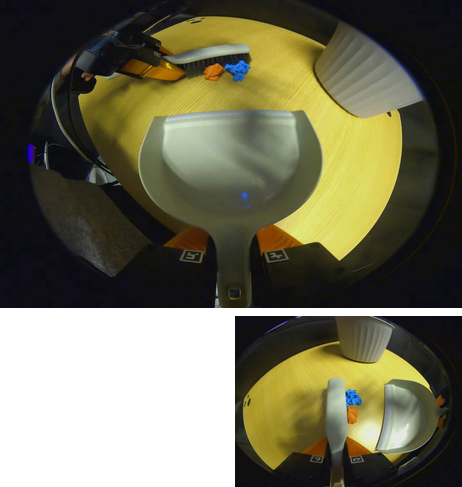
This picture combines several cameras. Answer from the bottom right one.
Quick one: depth of the round pale-wood desktop seen at (298,387)? A rough figure will do. 7 in
Given the surface at (384,413) and the surface at (321,441), return the one closer to the camera. The surface at (321,441)
Estimate the camera's range to the surface at (336,410). A rough figure will do. 5 in
The surface at (322,351) is how far from the camera? A rough figure will do. 10 in
